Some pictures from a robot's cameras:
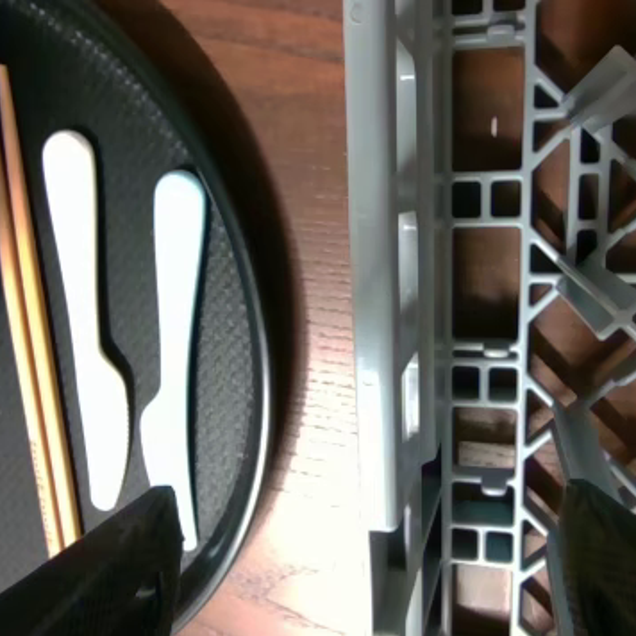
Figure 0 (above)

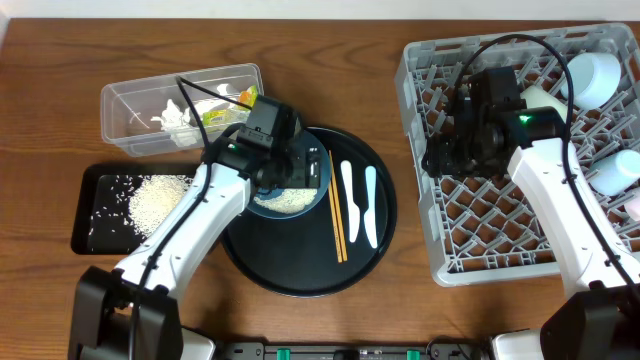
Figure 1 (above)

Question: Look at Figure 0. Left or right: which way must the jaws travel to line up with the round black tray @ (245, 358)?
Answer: Left.

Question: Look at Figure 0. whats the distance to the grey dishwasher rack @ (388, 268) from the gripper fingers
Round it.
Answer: 5cm.

